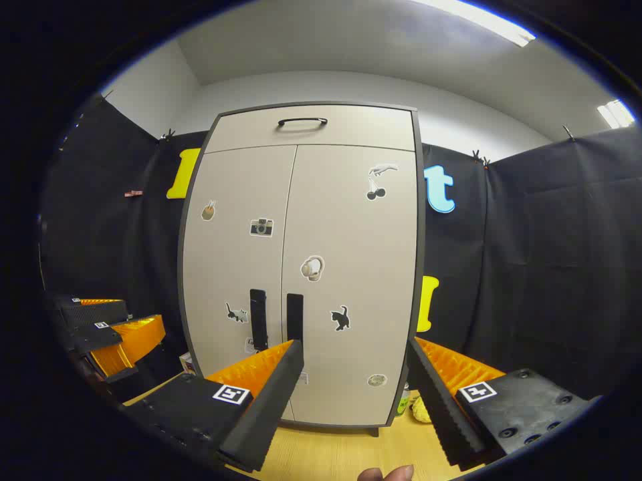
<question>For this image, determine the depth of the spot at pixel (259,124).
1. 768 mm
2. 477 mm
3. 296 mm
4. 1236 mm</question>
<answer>2</answer>
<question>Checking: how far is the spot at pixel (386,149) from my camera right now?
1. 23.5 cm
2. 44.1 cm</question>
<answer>2</answer>
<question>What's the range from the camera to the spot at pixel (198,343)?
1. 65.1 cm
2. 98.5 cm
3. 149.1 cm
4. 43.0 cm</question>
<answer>4</answer>
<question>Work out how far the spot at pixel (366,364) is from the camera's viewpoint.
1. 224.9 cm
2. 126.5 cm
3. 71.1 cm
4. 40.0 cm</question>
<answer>4</answer>
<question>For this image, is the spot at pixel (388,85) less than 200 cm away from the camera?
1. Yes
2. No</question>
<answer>1</answer>
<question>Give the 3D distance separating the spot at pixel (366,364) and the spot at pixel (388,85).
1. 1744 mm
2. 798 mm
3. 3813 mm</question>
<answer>1</answer>
